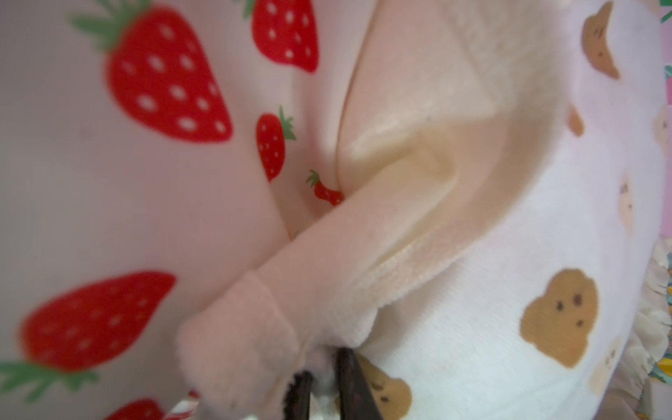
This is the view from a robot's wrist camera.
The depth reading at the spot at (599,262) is 3.9 inches.
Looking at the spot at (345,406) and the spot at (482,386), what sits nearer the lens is the spot at (345,406).
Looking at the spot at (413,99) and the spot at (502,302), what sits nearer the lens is the spot at (413,99).
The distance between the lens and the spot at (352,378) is 2.9 inches.
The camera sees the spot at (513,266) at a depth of 3.4 inches.
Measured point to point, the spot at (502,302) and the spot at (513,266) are 0.5 inches apart.
